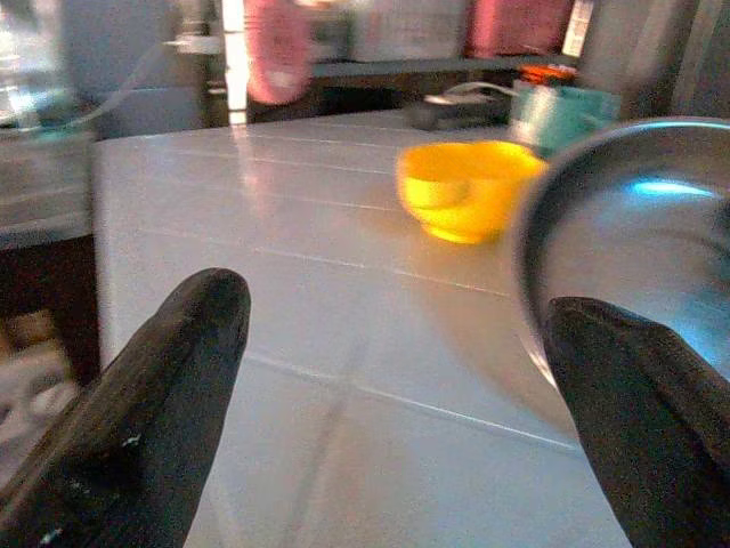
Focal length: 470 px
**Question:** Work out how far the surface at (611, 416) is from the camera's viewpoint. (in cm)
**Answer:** 7.8 cm

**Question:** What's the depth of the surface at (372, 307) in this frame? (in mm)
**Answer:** 271 mm

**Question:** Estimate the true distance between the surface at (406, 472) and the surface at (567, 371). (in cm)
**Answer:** 9.8 cm

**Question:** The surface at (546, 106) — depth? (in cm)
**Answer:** 39.9 cm

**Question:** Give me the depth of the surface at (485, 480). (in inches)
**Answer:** 6.6 in

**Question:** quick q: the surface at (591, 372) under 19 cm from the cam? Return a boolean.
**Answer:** True

